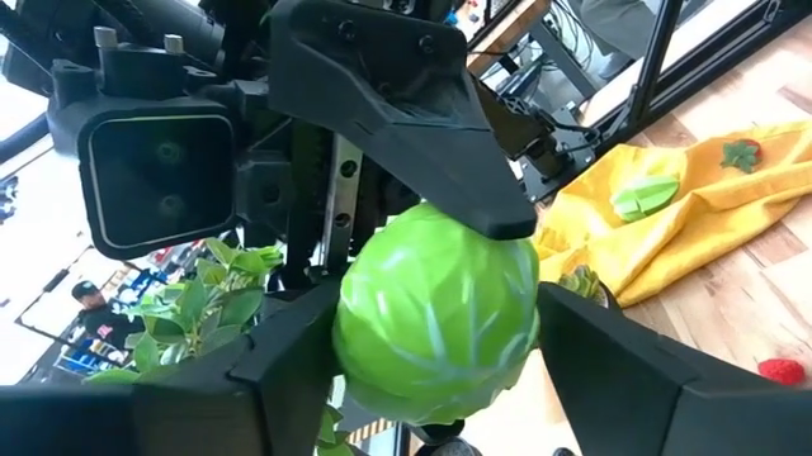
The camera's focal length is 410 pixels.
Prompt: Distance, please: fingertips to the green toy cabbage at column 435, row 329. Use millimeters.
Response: 31

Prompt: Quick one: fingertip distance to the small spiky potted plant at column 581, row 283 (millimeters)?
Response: 389

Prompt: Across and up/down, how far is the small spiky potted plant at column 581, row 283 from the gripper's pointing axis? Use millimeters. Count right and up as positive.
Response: [179, -152]

